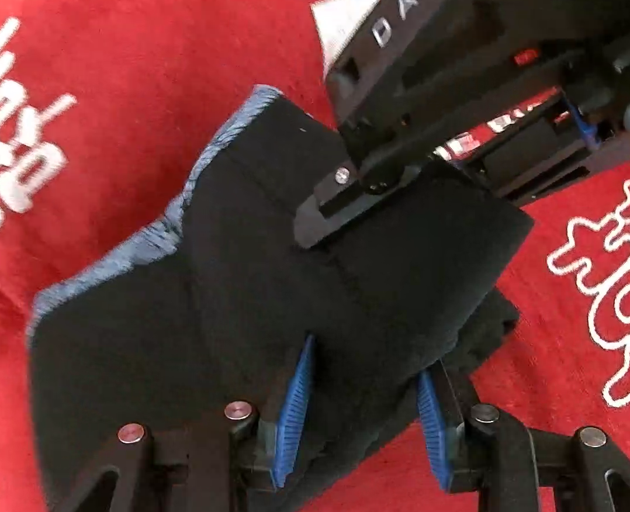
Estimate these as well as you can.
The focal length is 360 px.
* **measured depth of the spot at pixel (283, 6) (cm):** 21.6
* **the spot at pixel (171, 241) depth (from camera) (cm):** 20.9
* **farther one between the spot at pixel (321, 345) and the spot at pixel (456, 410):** spot at pixel (321, 345)
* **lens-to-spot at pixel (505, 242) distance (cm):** 9.7
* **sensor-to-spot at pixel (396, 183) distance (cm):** 10.9
